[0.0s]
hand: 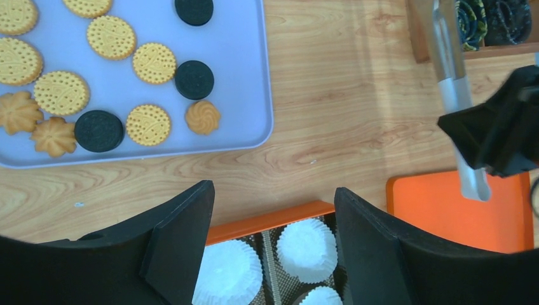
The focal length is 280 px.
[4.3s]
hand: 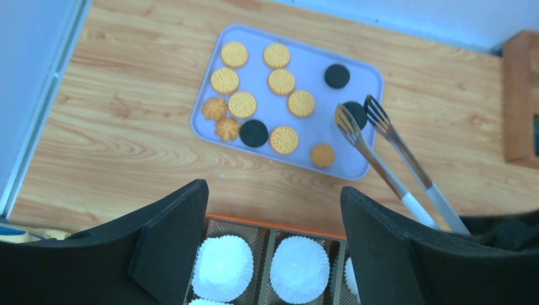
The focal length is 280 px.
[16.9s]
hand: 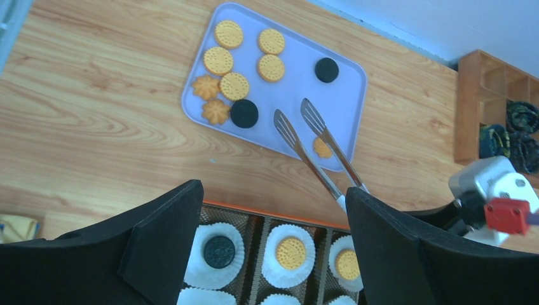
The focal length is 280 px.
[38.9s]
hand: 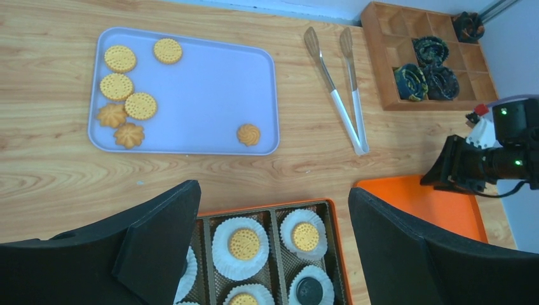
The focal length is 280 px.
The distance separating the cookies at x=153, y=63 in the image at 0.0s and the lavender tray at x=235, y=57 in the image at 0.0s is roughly 10.1 cm.
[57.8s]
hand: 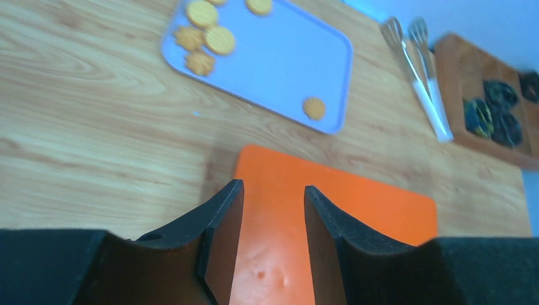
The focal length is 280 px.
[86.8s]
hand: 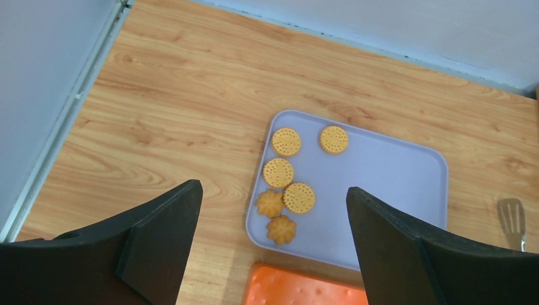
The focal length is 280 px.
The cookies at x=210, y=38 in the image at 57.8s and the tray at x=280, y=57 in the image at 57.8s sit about 12.0 cm from each other.
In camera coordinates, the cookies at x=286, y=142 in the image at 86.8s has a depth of 44.2 cm.
